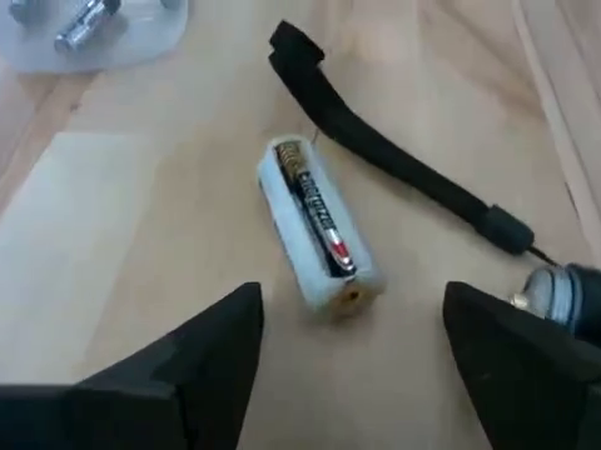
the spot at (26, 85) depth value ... 16.8cm.
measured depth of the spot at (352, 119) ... 14.8cm.
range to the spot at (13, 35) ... 18.2cm.
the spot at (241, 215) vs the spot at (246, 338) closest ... The spot at (246, 338).
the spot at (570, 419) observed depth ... 5.8cm.
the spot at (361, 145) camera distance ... 14.1cm.
